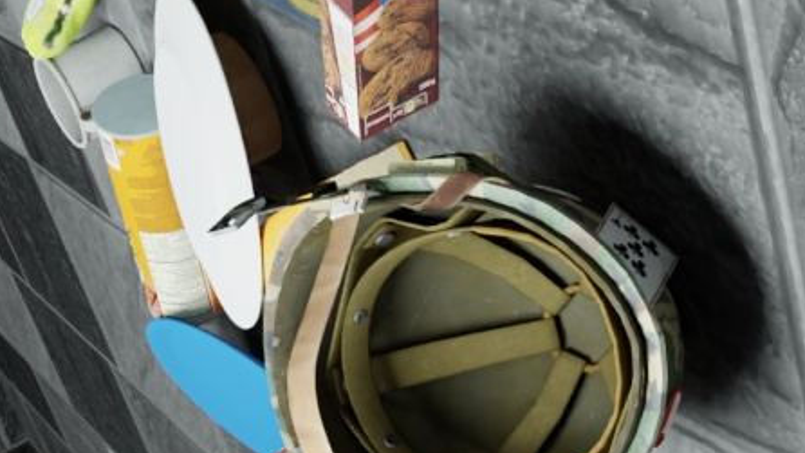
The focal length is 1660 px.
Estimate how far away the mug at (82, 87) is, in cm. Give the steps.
Edge pixels: (47, 109), (142, 61)
Actual size across the view ≈ 8.8 cm
Apparent size = sqrt((142 - 47)^2 + (109 - 61)^2) = 106 px
Depth = focal length * actual size / apparent size = 1660 * 8.8 / 106 = 137.8 cm
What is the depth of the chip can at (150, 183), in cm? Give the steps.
Edge pixels: (120, 79), (188, 321)
Actual size across the view ≈ 20.5 cm
Apparent size = sqrt((188 - 120)^2 + (321 - 79)^2) = 251 px
Depth = focal length * actual size / apparent size = 1660 * 20.5 / 251 = 135.6 cm
